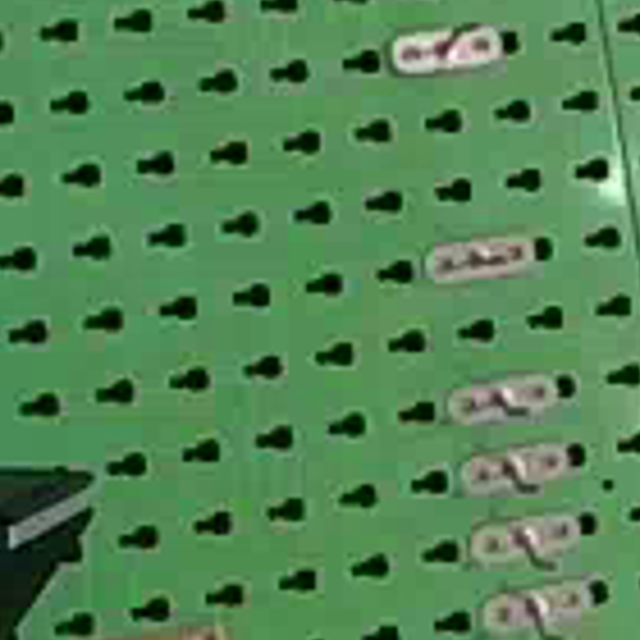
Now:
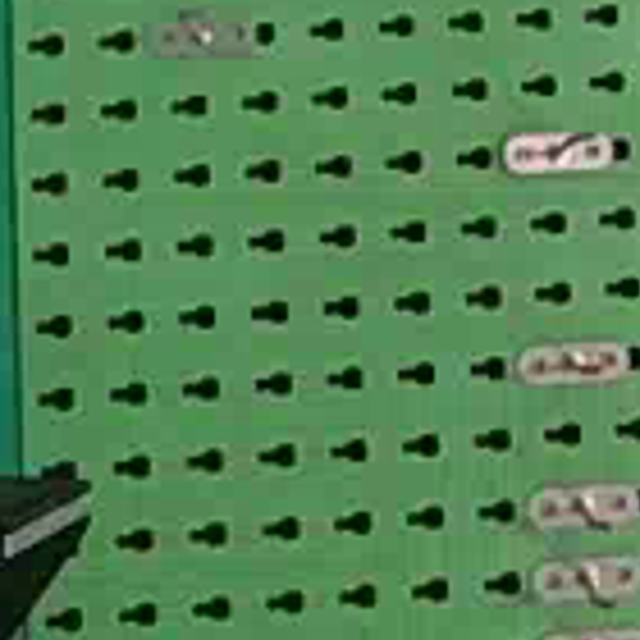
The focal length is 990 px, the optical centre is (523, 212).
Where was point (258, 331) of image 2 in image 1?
[156, 257]
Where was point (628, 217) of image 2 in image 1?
[523, 109]
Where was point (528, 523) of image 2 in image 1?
[449, 421]
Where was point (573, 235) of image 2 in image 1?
[469, 132]
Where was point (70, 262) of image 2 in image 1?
out of view
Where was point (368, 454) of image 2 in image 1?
[282, 370]
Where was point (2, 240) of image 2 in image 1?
out of view
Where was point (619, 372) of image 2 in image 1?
[527, 264]
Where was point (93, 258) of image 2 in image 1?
out of view
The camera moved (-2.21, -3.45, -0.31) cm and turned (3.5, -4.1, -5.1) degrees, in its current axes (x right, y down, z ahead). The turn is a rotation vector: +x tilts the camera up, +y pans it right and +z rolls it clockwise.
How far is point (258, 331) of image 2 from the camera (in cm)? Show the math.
In image 1: (156, 257)
Lens distortion: small
Without the rotation = (156, 257) rotated by (-3.5, 4.1, 5.1) degrees = (228, 287)
Parallax in y = 287 - 331 = -44 px
Pixels from centre = 287 - 212 = 75 px
Depth = (focal length × move down - pixels from centre × move ahead) / parallax = (990 × (-3.45) - 75 × (-0.31)) / (-44) = (-3415.5 - (-23.25)) / (-44) = -3392.25 / (-44) = 77.1 cm
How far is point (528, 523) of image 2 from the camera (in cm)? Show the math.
In image 1: (449, 421)
Lens distortion: small
Without the rotation = (449, 421) rotated by (-3.5, 4.1, 5.1) degrees = (498, 480)
Parallax in y = 480 - 523 = -43 px
Pixels from centre = 480 - 212 = 268 px
Depth = (focal length × move down - pixels from centre × move ahead) / parallax = (990 × (-3.45) - 268 × (-0.31)) / (-43) = (-3415.5 - (-83.08)) / (-43) = -3332.42 / (-43) = 77.5 cm
